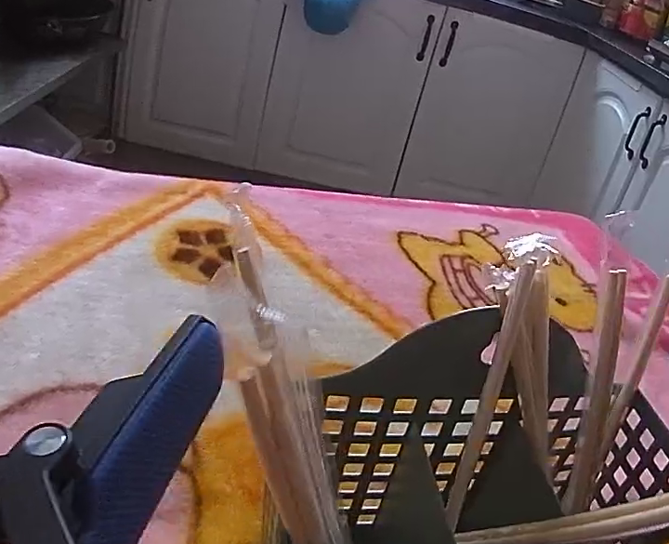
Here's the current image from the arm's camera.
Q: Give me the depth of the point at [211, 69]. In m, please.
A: approx. 1.469 m
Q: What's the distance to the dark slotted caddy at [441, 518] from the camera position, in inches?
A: approx. 7.8 in
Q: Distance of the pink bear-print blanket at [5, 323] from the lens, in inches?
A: approx. 14.0 in
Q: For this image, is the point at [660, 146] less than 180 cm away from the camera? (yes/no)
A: yes
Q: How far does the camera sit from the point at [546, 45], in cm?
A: approx. 137.8 cm
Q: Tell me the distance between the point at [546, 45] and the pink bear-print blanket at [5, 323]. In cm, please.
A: approx. 145.1 cm
